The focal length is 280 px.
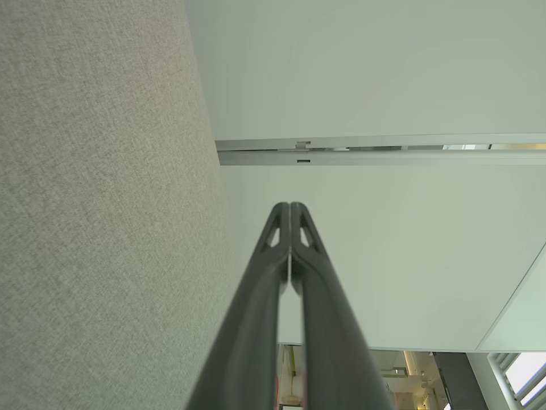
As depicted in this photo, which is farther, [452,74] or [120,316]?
[452,74]

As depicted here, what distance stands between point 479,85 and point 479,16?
133 mm

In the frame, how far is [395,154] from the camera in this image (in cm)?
67.5

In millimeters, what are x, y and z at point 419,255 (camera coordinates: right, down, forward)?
(460, 159, 854)

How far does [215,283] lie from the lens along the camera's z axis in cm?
37.7

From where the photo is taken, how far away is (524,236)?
2.454 ft

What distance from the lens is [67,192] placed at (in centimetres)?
16.1

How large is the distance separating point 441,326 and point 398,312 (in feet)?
0.59

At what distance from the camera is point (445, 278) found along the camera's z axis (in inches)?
35.14

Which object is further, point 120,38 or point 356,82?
point 356,82

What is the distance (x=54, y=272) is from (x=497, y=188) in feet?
2.88

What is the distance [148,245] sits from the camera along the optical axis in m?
0.23

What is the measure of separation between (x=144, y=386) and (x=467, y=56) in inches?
28.79

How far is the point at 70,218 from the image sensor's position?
16.4 cm

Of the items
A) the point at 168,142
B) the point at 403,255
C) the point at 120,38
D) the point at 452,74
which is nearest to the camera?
the point at 120,38

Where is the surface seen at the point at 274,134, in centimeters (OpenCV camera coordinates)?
(0.6, -17.6, 68.3)

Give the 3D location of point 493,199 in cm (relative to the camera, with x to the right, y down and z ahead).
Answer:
(58.0, -1.6, 69.7)

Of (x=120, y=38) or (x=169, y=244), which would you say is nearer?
(x=120, y=38)

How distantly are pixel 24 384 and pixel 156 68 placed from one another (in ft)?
0.80

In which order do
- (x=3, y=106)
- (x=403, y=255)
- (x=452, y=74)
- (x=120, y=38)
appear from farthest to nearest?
(x=403, y=255), (x=452, y=74), (x=120, y=38), (x=3, y=106)

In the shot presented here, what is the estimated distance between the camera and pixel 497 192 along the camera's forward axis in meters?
0.69

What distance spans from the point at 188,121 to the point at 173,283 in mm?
173

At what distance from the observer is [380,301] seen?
1.01 m
